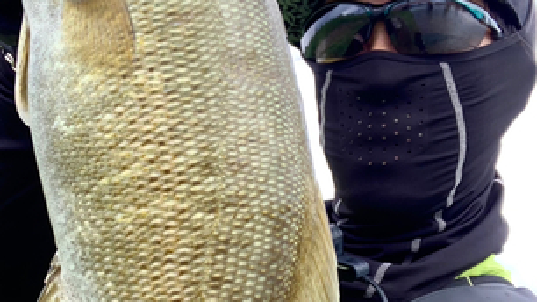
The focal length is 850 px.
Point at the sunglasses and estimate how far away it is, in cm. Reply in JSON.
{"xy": [400, 27], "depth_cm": 55.6}
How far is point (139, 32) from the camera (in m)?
0.408
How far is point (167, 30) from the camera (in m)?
0.408
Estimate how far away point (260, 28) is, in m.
0.415
